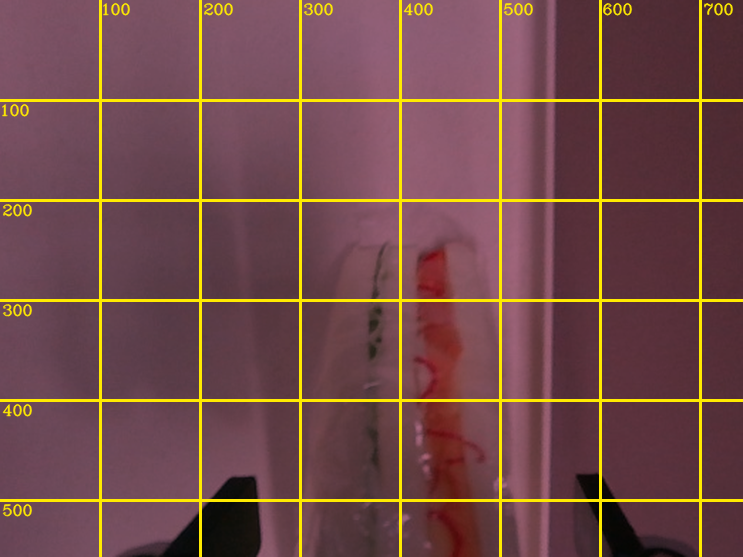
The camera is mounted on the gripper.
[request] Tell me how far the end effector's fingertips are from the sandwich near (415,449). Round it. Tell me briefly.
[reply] Distance from the fingertips to the sandwich near (415,449): 2cm.
